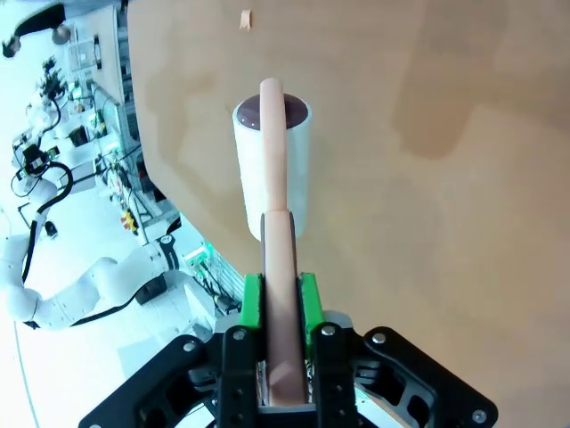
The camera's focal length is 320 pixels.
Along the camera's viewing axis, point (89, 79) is 2.769 m out.
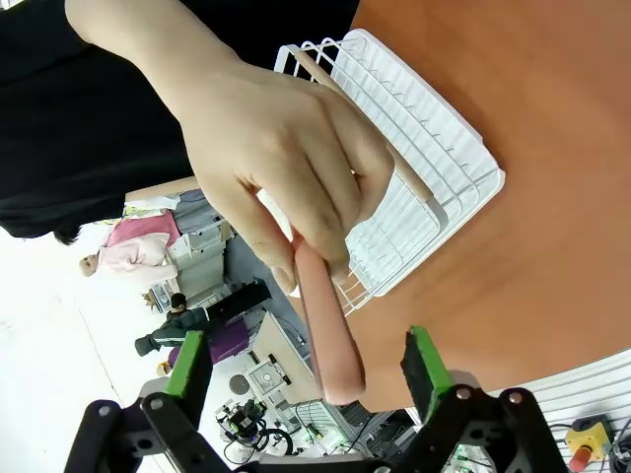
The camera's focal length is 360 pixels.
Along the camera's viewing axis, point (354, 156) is 0.207 m out.
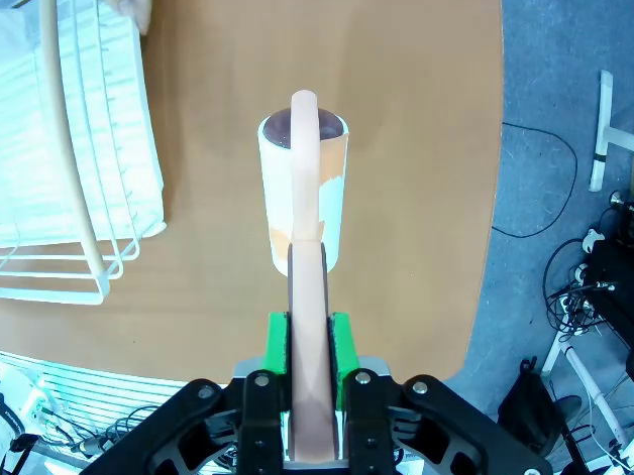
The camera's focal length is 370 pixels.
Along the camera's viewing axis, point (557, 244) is 1.620 m out.
